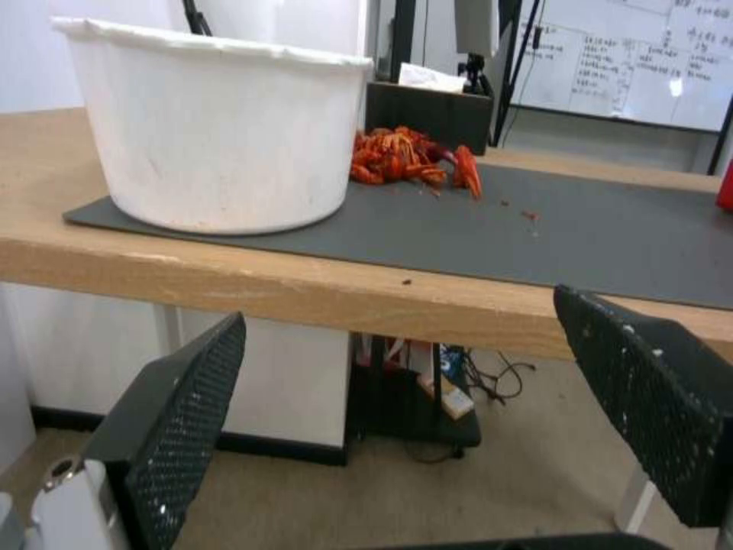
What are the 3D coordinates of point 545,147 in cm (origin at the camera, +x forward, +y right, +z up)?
(286.2, 138.3, 76.3)

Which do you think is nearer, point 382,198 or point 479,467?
point 382,198

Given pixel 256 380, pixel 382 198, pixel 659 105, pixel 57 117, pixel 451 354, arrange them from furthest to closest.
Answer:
pixel 659 105 → pixel 451 354 → pixel 256 380 → pixel 57 117 → pixel 382 198

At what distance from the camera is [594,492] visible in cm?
113.8

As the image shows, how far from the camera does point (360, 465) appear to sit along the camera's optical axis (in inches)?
44.38

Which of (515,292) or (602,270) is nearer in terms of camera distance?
(515,292)

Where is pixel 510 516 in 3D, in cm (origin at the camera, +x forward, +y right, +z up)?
(104.8, 40.7, -50.4)

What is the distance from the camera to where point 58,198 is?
281mm

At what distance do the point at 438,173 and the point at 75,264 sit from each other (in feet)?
1.112

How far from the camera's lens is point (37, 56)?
78.8 cm

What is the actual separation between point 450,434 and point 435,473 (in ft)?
0.343

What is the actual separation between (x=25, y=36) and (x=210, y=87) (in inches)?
35.56

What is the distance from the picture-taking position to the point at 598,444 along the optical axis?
1.297 meters

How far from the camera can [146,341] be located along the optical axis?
40.53 inches

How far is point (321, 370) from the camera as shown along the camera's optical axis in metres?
1.031

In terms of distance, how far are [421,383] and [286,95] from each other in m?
1.192

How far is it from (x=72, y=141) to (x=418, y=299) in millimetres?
453

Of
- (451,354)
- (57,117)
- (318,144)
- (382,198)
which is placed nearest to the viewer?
(318,144)

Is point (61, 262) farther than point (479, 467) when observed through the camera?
No

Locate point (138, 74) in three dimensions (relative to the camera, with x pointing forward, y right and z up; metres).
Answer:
(0.203, -0.125, 0.084)

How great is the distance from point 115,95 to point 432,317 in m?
0.208

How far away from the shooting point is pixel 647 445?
0.080 m

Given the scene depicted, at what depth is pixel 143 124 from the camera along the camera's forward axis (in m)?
0.216
